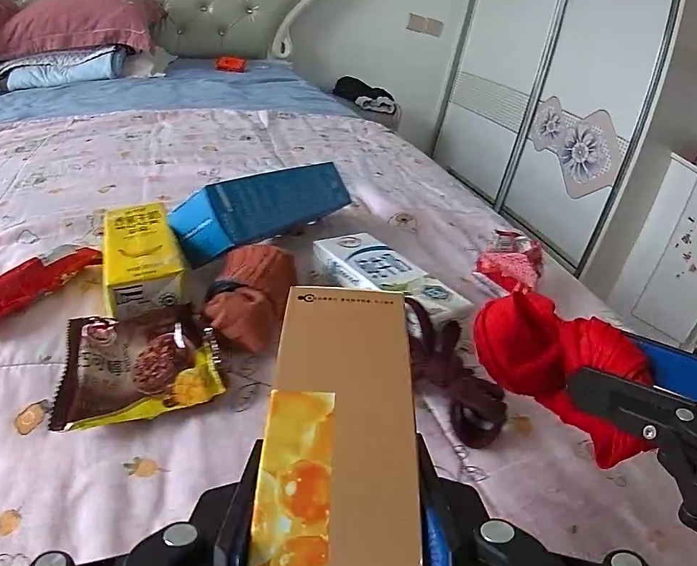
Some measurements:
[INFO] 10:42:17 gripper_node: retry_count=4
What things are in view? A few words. Boxes, snack packets, cloth bundles, bed, pillows, wardrobe.
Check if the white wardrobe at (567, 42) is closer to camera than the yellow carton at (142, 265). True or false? False
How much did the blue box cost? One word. Unknown
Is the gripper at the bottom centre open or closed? It is partly open, with its jaws around something.
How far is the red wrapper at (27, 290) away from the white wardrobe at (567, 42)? 1956 millimetres
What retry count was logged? The logged retry count is 4.
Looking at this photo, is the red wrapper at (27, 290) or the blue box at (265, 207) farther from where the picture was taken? The blue box
